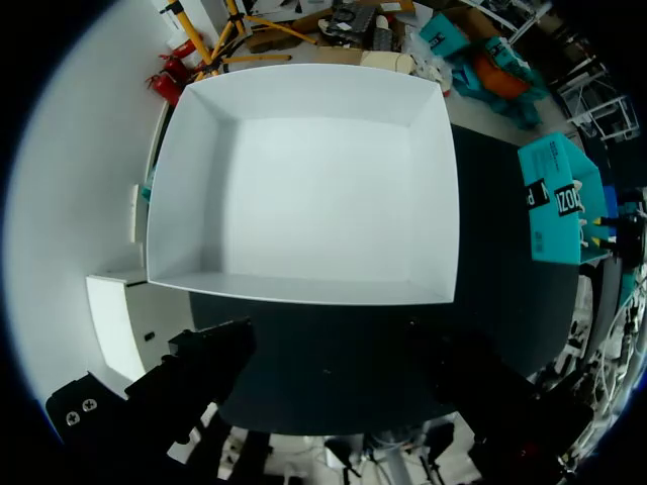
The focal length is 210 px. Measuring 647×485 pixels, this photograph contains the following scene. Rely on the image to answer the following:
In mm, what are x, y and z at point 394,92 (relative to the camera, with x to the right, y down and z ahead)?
(97, -230, 243)

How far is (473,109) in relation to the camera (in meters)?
1.109

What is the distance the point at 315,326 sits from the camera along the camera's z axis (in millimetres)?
346

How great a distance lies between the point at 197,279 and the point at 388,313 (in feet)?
1.014

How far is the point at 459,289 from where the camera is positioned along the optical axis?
0.349m

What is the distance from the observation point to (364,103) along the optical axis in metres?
0.287

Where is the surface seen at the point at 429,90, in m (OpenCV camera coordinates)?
(0.142, -0.225, 0.218)

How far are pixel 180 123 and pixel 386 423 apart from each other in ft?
2.279

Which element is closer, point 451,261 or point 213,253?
point 451,261

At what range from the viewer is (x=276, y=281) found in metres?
0.309

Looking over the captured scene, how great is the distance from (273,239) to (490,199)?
0.441 metres

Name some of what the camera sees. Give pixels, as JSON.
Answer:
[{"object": "white box", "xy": [304, 288]}]

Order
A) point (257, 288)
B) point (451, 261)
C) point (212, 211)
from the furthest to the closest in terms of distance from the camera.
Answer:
point (212, 211), point (257, 288), point (451, 261)

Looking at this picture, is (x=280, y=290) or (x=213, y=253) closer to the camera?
(x=280, y=290)

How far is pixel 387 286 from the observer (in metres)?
0.308

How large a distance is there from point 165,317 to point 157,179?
40.02 inches

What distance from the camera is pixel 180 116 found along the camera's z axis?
212mm

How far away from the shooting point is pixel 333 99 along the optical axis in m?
0.283
